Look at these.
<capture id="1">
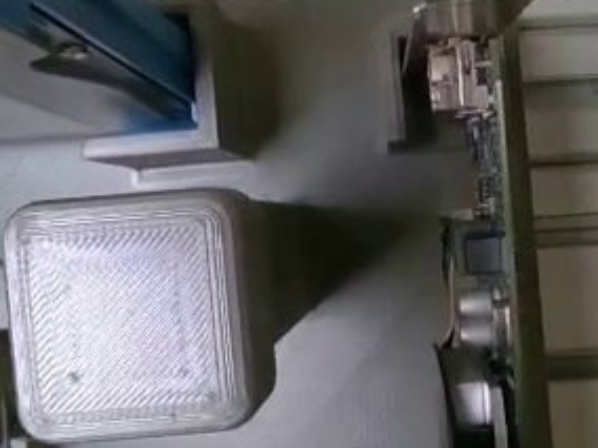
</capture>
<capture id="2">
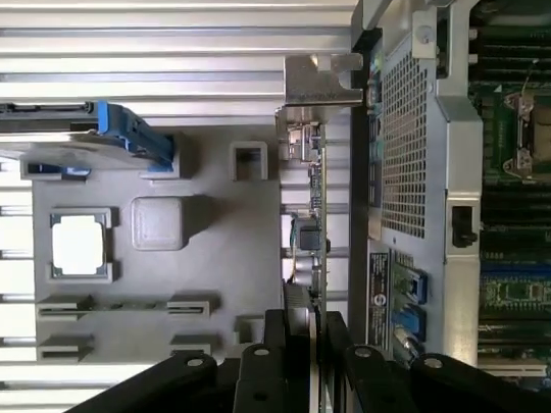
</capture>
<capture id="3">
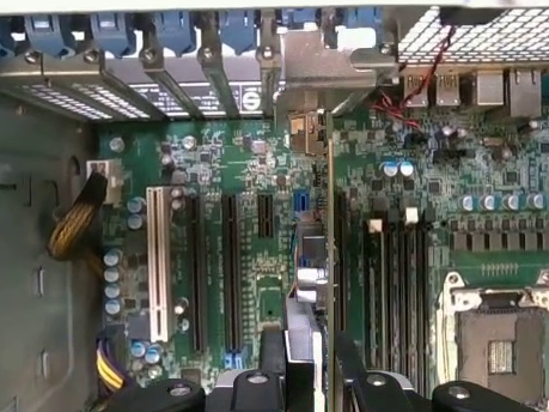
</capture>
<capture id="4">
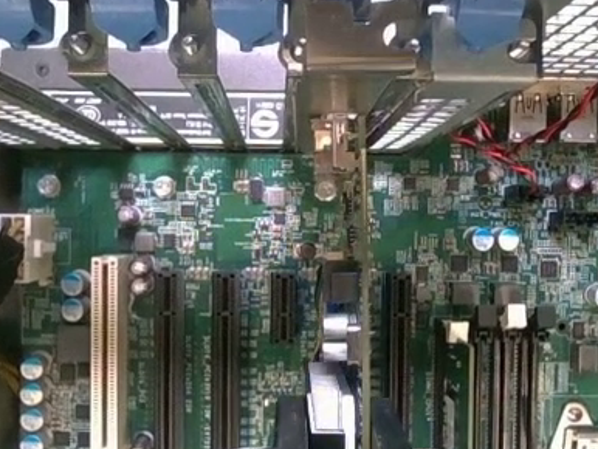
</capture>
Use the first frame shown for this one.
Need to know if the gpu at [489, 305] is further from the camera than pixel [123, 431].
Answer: Yes.
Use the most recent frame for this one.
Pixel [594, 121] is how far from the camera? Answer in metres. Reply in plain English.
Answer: 0.210 m.
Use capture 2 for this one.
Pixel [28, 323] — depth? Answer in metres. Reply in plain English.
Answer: 0.360 m, roughly.
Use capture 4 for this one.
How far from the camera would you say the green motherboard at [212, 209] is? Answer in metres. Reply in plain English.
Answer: The camera is 0.222 m from the green motherboard at [212, 209].
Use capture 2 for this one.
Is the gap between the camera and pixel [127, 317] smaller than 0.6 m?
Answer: Yes.
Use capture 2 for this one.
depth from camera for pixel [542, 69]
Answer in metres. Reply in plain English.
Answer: I'd say 0.336 m.
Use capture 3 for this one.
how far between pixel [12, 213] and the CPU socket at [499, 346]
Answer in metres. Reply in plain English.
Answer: 0.266 m
